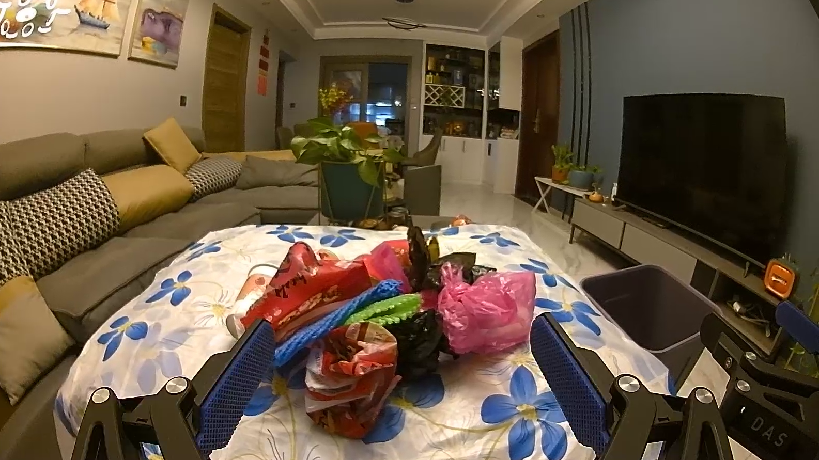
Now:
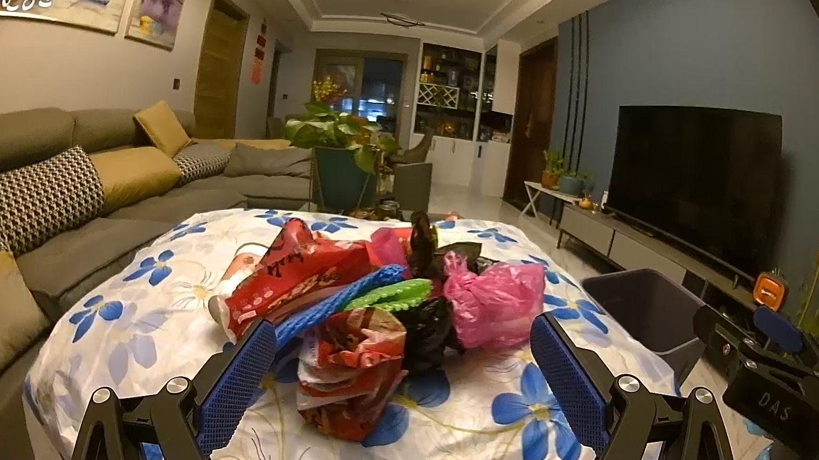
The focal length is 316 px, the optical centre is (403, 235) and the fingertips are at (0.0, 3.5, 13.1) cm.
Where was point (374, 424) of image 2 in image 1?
[374, 424]
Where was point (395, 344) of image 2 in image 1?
[387, 354]
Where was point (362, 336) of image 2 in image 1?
[359, 347]
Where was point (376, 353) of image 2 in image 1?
[368, 362]
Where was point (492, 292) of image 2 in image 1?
[479, 303]
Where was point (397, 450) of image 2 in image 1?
[394, 447]
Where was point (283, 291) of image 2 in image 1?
[291, 309]
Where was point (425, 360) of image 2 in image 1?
[420, 366]
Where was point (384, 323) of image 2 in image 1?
[377, 336]
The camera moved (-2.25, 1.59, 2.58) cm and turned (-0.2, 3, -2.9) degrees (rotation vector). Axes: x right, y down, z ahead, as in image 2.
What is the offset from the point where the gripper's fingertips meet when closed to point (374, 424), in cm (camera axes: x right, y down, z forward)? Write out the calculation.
Same point in image 1: (374, 424)
Lens distortion: too large to triangulate
Depth by eye ≈ 19.8 cm
Right of the camera ≈ -2.1 cm
Down from the camera ≈ 13.7 cm
Offset = (right, down, depth) − fingertips = (-2.1, 13.7, 19.8) − (0.0, 3.5, 13.1) = (-2.1, 10.2, 6.7) cm
Between the fingers? no
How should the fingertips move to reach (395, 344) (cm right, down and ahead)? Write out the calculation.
Same point in image 1: (387, 354)
Lens distortion: small
Without the rotation = (387, 354) rotated by (0.2, -3, 2.9) degrees = (364, 352)
Shift in x = 364 − 395 = -31 px
Pixels from centre = 364 − 403 = -39 px
Depth = (focal length × move right − pixels from centre × move ahead) / shift = (316 × (-2.25) − (-39) × 2.58) / (-31) = (-711 − (-100.62)) / (-31) = -610.38 / (-31) = 19.7 cm
Right of the camera ≈ -0.5 cm
Down from the camera ≈ 7.1 cm
Offset = (right, down, depth) − fingertips = (-0.5, 7.1, 19.7) − (0.0, 3.5, 13.1) = (-0.5, 3.6, 6.6) cm
Between the fingers? no
